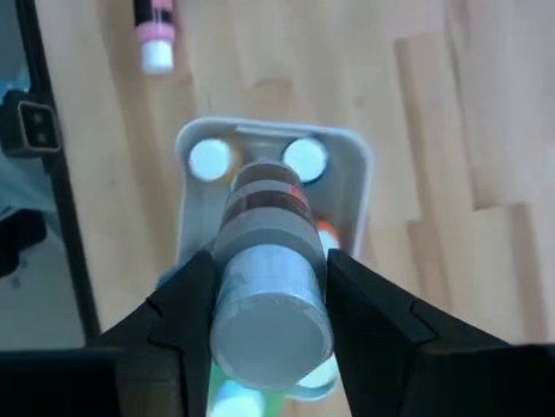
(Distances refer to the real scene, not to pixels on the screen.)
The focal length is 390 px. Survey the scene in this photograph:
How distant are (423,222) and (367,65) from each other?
144 millimetres

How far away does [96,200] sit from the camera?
0.37m

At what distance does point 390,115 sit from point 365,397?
30.0 centimetres

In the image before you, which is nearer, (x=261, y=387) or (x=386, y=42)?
(x=261, y=387)

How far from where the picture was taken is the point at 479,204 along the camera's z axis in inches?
13.61

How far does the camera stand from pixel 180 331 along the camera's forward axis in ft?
0.21

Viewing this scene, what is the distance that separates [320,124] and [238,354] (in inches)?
11.26

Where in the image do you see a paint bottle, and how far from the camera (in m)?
(266,280), 0.085 m

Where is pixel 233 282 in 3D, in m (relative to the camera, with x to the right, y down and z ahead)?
(-0.010, 0.017, 0.089)

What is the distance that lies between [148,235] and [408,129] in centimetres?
25.5

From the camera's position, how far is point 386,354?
7.1cm

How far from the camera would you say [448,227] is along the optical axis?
0.35 metres

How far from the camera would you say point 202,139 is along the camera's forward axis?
28.2 centimetres

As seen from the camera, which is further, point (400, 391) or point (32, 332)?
point (32, 332)

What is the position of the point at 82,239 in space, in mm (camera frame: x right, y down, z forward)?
(-194, 31, 370)

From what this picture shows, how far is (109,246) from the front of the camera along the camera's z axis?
368 millimetres

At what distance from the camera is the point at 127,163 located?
0.36 metres
